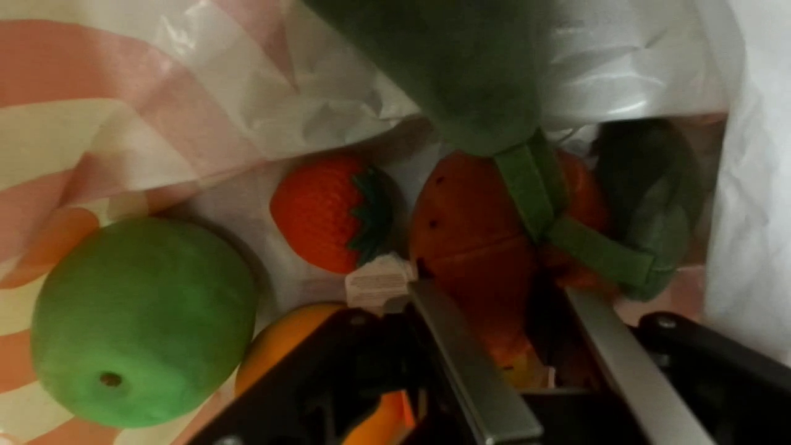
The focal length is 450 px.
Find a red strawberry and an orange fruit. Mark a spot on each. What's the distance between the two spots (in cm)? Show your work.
Red strawberry: pixel (315, 213), depth ≈ 17.2 cm
Orange fruit: pixel (279, 339), depth ≈ 20.3 cm
Difference in the image plane ≈ 6.0 cm
Depth difference = 20.3 - 17.2 = 3.1 cm
Distance = sqrt(difference in the image plane^2 + depth difference^2) = sqrt(6.0^2 + 3.1^2) = 6.8 cm
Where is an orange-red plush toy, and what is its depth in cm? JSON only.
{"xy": [469, 228], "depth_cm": 13.8}
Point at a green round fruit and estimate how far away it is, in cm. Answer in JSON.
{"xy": [146, 321], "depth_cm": 16.6}
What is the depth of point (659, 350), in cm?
11.6
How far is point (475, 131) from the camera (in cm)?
12.2
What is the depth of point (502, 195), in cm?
13.6
